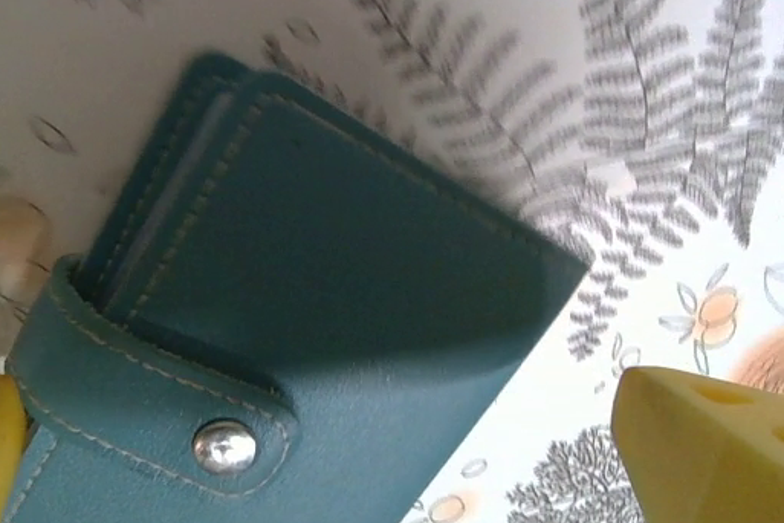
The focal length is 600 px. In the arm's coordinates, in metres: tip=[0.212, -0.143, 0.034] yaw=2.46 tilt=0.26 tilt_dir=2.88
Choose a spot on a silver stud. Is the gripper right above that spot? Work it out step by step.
Silver stud: pixel (226, 445)
Going straight down, the gripper lands at: (312, 384)
Error right in the image: about -0.015 m
Error up in the image: about -0.004 m
Image right, in the arm's axes = (cos(yaw), sin(yaw)) = (cos(2.46), sin(2.46)) = (-0.777, 0.630)
Image up, in the arm's axes = (-sin(yaw), cos(yaw)) = (-0.630, -0.777)
Move = error right * image right + error up * image up = -0.015 * (-0.777, 0.630) + (-0.004) * (-0.630, -0.777) = (0.014, -0.006) m
New position = tip + move = (0.212, -0.143) + (0.014, -0.006) = (0.226, -0.149) m
Distance to move = sqrt(0.014^2 + (-0.006)^2) = 0.015 m
Lined up (within 0.02 m)? 0.015 < 0.02, so yes
